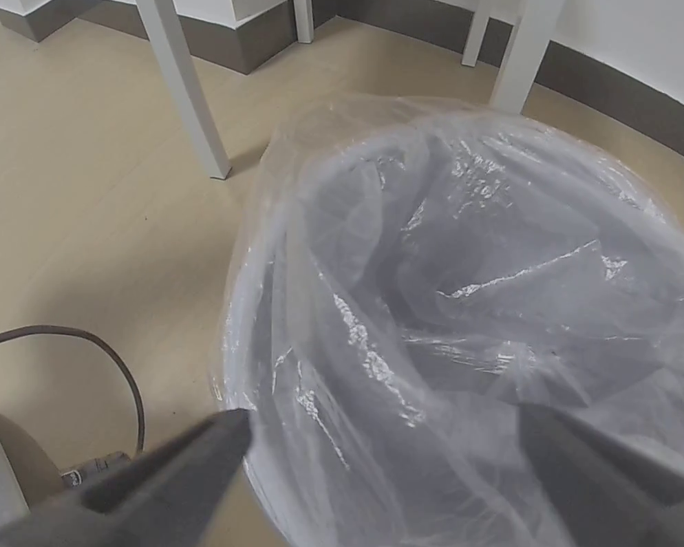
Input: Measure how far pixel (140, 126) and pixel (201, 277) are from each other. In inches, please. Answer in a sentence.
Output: I'd say 13.1 in.
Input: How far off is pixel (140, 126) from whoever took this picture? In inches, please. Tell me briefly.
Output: Estimated at 21.1 in.
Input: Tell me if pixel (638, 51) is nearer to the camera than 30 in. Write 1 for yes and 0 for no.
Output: 1
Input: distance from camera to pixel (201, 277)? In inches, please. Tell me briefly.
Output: Close to 16.1 in.
